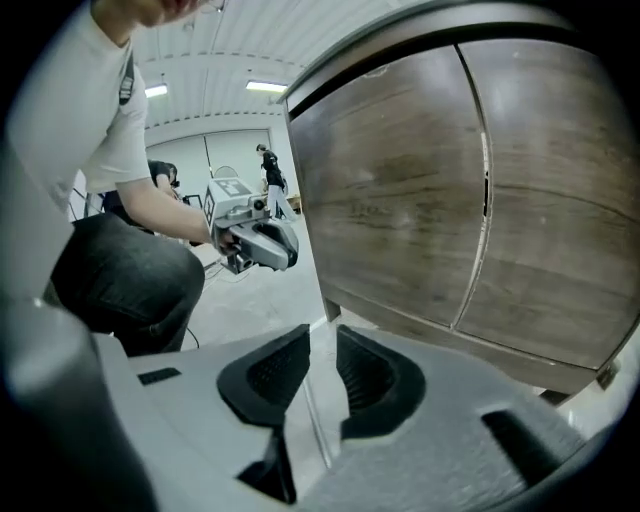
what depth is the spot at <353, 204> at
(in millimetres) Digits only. 293
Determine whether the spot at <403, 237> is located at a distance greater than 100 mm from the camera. yes
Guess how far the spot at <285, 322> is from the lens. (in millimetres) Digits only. 613
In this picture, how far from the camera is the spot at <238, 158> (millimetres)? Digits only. 3415
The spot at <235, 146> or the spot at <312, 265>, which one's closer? spot at <312, 265>
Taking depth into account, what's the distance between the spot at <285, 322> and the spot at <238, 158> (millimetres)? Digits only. 4517
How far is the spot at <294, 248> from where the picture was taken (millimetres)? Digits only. 199
